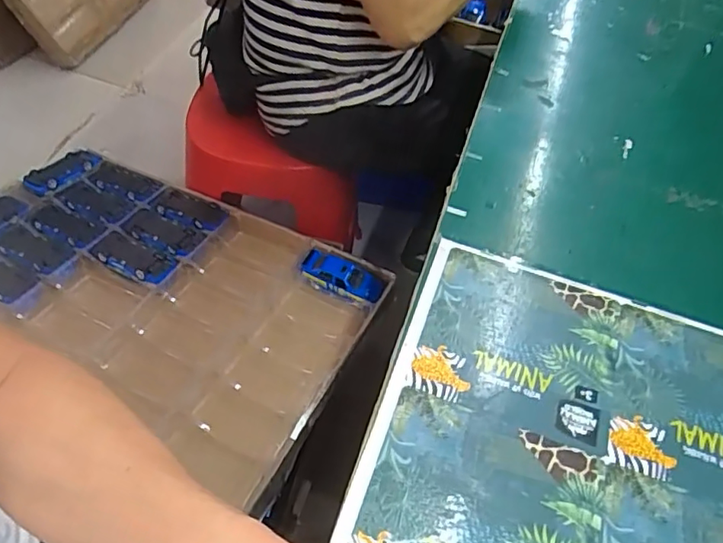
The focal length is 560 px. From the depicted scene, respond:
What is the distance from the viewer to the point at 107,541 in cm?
28.6

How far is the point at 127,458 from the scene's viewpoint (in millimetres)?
305

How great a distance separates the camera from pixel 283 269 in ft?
2.933

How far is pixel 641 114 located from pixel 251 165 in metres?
0.571

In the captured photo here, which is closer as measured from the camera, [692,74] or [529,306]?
[529,306]

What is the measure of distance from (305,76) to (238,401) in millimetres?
450

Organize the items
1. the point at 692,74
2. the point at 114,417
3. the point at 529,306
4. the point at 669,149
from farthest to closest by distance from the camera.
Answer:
1. the point at 692,74
2. the point at 669,149
3. the point at 529,306
4. the point at 114,417

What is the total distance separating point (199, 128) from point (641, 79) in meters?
0.656

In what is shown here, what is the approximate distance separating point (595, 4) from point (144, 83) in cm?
144.7

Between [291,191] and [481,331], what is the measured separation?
0.577 metres

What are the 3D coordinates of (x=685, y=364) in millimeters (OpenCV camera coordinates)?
(247, 71, 435)

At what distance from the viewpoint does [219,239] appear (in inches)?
35.92

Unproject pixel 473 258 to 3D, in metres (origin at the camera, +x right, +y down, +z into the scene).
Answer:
(0.095, -0.011, 0.479)

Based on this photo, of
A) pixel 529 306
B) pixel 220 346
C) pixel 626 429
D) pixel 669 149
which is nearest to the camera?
pixel 626 429

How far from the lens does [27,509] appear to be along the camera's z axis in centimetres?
29.8

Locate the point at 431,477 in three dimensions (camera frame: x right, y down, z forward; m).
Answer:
(0.046, 0.134, 0.365)

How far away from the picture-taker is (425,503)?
35.5 cm

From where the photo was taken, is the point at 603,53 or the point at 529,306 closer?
the point at 529,306

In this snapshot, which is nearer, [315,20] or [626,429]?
[626,429]

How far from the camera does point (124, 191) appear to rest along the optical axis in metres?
0.970

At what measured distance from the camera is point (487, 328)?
43.8cm

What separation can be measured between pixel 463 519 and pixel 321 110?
610 millimetres

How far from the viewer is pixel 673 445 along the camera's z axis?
1.297 ft
